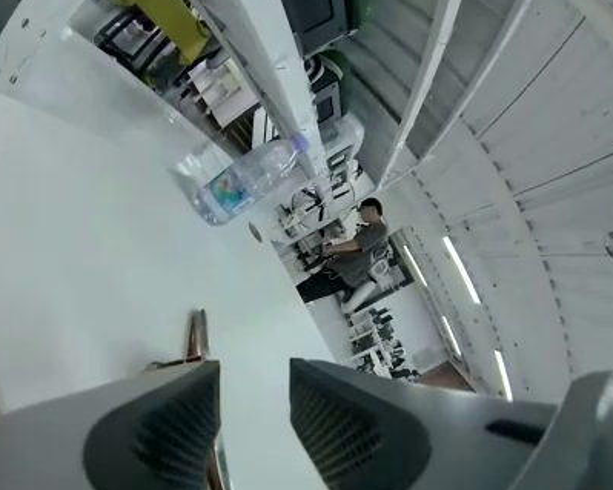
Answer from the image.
Compare the depth of the spot at pixel column 140, row 212 and the spot at pixel column 79, row 360; which is closer to the camera? Return JSON. -> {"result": "spot at pixel column 79, row 360"}
Figure out whether the spot at pixel column 89, row 229 or the spot at pixel column 79, row 300 is nearer the camera. Return JSON. -> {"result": "spot at pixel column 79, row 300"}
Please tell me whether the spot at pixel column 56, row 229 or the spot at pixel column 220, row 283 is farther from the camera. Return JSON. -> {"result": "spot at pixel column 220, row 283"}
